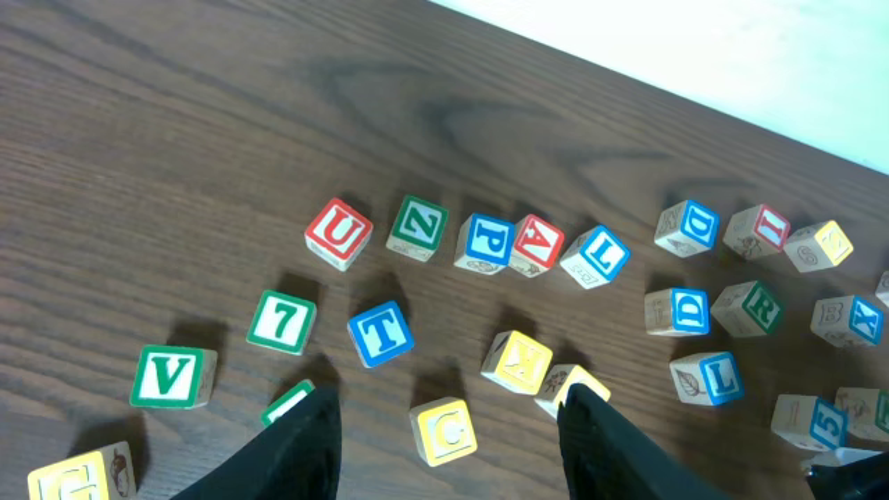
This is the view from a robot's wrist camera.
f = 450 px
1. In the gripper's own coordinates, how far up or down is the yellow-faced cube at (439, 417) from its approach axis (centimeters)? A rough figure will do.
13 centimetres down
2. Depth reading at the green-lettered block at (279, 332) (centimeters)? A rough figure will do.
Approx. 25 centimetres
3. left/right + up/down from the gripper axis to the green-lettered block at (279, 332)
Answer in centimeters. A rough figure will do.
9 centimetres to the left and 8 centimetres down
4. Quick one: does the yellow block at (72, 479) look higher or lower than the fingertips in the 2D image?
Lower
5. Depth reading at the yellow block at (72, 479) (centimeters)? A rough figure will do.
Approx. 21 centimetres
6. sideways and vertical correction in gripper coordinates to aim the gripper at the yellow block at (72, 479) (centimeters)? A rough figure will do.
18 centimetres to the left and 12 centimetres down
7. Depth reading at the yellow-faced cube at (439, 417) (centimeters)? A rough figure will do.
Approx. 26 centimetres
